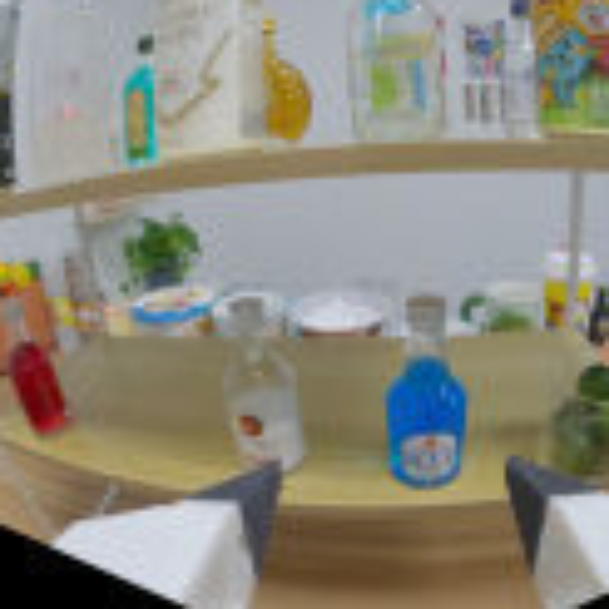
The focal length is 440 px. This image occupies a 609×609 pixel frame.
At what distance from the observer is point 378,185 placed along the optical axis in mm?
1924

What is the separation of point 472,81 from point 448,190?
0.531m

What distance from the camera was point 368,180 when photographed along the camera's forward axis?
192.6cm

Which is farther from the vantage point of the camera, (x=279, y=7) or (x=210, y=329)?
(x=279, y=7)

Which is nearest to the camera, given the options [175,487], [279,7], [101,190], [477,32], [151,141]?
[101,190]

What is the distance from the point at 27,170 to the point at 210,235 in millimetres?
1150

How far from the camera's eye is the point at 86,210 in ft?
4.593

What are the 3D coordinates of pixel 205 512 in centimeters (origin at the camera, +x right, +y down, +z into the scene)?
(-2.6, 5.1, 9.7)

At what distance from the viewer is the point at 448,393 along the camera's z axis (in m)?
0.191

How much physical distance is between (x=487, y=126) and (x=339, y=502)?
6.354 feet

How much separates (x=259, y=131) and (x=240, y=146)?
0.017 metres

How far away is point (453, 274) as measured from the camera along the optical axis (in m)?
2.016

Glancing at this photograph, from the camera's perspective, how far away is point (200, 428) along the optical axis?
0.928 feet

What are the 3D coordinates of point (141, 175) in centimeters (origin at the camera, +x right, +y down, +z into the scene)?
(-6.7, -4.9, 16.0)

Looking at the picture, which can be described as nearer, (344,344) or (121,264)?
(344,344)

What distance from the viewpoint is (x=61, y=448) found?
0.851 ft

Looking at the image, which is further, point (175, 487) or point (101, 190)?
point (175, 487)

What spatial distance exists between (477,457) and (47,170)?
0.283 meters

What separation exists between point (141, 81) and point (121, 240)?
5.114 ft

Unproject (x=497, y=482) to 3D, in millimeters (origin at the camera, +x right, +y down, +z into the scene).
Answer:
(97, 98, 199)

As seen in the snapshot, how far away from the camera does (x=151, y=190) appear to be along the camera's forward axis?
16.3cm

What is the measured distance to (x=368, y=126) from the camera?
15.8 cm

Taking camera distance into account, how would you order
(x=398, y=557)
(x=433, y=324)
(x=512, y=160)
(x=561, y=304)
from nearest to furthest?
(x=512, y=160)
(x=433, y=324)
(x=398, y=557)
(x=561, y=304)
